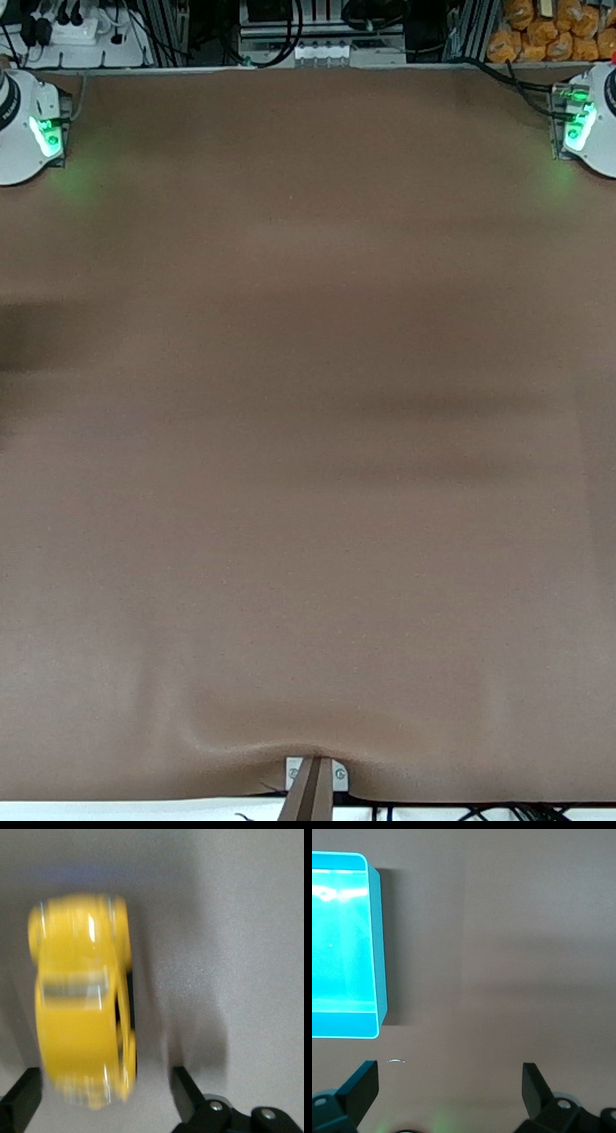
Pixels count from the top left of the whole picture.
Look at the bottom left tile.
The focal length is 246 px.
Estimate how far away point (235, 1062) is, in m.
0.138
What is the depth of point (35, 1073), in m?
0.141
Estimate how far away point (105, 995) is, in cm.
10.3
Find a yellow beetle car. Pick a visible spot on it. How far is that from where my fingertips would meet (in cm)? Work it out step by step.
Where the fingertips would meet: pixel (108, 1071), depth ≈ 16.4 cm
Yellow beetle car: pixel (84, 1000), depth ≈ 10.2 cm
Ahead = object depth - fingertip depth = 10.2 - 16.4 = -6.2 cm
Right of the fingertips ≈ -0.6 cm
Down from the fingertips ≈ -5.2 cm
Distance = sqrt(ahead^2 + right^2 + down^2) = sqrt((-6.2)^2 + (-0.6)^2 + (-5.2)^2) = 8.1 cm
